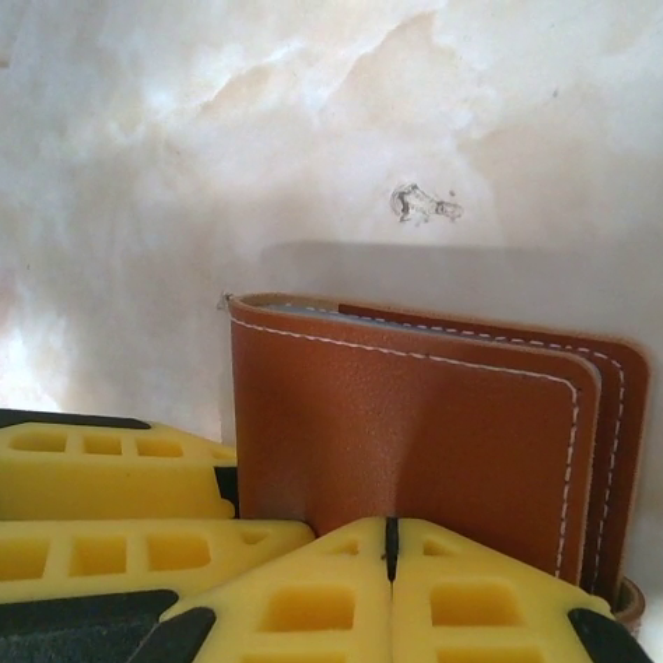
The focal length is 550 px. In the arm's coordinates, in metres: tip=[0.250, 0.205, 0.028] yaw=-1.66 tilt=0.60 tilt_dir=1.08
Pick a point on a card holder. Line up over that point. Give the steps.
Card holder: pixel (495, 432)
Spot straight below the gripper: (448, 498)
Gap right in the picture ≈ 0.016 m
Gap up in the picture ≈ 0.024 m
Picture right, in the arm's axes = (cos(yaw), sin(yaw)) = (cos(-1.66), sin(-1.66)) = (-0.089, -0.996)
Picture up, in the arm's axes = (-sin(yaw), cos(yaw)) = (0.996, -0.089)
Move = gap right × picture right + gap up × picture up = 0.016 × (-0.089, -0.996) + 0.024 × (0.996, -0.089) = (0.022, -0.018) m
Target = tip + move = (0.250, 0.205) + (0.022, -0.018) = (0.272, 0.187) m
Distance to move = √(0.022² + (-0.018)²) = 0.028 m
Lined up already (within 0.02 m)? 0.028 ≥ 0.02, so no
